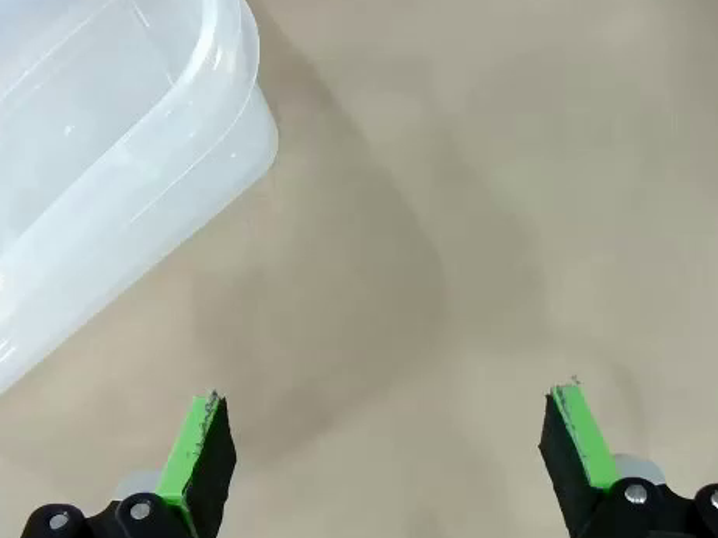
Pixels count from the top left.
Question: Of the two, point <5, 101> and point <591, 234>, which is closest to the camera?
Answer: Point <591, 234>.

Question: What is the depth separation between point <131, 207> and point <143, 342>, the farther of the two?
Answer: About 4.0 inches.

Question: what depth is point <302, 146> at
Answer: About 10.1 inches.

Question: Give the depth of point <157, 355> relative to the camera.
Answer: About 10.3 inches.

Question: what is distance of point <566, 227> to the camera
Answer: About 9.2 inches.

